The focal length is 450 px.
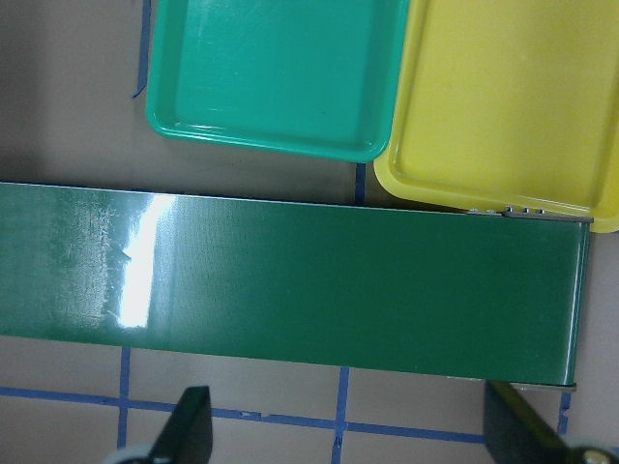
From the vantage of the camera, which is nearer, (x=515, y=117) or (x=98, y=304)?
(x=98, y=304)

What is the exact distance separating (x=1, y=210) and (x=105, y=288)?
0.127 meters

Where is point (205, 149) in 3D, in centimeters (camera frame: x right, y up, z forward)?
(-11.4, 8.9, 48.4)

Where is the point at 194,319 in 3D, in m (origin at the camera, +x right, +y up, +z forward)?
(-0.110, -0.082, 0.425)

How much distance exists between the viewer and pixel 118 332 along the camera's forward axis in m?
0.429

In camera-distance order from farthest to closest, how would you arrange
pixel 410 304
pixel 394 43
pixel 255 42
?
pixel 255 42 > pixel 394 43 > pixel 410 304

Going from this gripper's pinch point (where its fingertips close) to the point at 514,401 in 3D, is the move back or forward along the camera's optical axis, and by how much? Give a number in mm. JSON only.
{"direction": "back", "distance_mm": 32}

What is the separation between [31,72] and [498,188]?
0.519 meters

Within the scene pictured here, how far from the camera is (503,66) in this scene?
0.458 metres

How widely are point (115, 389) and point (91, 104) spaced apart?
12.49 inches

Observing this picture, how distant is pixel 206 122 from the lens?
47.7cm

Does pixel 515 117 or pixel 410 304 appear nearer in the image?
pixel 410 304

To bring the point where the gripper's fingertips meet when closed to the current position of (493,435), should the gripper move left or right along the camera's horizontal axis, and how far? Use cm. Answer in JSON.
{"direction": "right", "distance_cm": 4.4}

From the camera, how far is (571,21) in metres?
0.451

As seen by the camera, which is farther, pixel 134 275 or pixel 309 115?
pixel 309 115

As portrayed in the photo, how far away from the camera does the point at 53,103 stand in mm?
492

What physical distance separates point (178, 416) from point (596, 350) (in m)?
0.488

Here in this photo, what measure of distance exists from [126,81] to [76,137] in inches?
3.25

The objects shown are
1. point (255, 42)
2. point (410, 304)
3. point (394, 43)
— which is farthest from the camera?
point (255, 42)

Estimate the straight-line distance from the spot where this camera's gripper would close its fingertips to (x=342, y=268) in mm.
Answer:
255

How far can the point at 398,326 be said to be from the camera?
412mm

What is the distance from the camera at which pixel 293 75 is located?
1.536 ft

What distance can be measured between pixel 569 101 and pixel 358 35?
0.738ft

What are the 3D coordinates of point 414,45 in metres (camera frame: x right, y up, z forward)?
(0.104, 0.188, 0.453)

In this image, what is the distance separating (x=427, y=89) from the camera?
464 mm

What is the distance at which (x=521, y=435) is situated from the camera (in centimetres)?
11.8

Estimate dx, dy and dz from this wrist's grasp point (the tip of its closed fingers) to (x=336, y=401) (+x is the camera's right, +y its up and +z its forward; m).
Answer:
(0.015, -0.128, 0.332)
